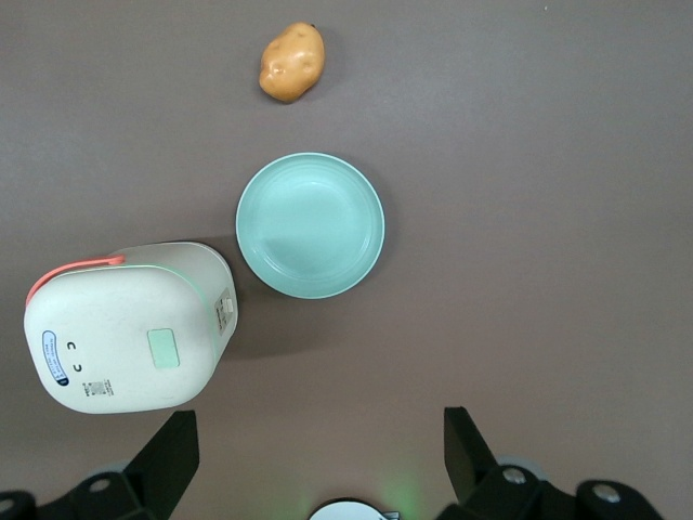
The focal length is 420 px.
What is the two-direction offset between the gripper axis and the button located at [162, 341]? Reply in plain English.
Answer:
Aligning the claw with the button located at [162, 341] in the gripper's own frame takes 18.5 cm left and 6.4 cm down.
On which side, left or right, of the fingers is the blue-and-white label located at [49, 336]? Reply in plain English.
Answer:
In the photo, the blue-and-white label located at [49, 336] is found to the left of the gripper.
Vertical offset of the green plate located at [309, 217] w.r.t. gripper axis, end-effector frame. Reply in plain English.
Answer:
Measured in the wrist cam image, the green plate located at [309, 217]'s vertical distance from the end effector's aim line is 5.8 cm up.
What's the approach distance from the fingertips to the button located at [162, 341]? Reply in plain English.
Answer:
The along-axis distance from the fingertips to the button located at [162, 341] works out to 26.5 cm.
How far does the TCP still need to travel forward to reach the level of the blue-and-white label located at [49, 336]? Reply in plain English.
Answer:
Along the gripper's pointing direction, the blue-and-white label located at [49, 336] lies ahead of the fingertips by 26.0 cm.
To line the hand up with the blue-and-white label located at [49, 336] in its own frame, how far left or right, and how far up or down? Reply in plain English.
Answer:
The alignment correction needed for the blue-and-white label located at [49, 336] in the tool frame is 30.0 cm left and 5.8 cm down.
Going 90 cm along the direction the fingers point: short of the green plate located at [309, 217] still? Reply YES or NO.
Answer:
NO
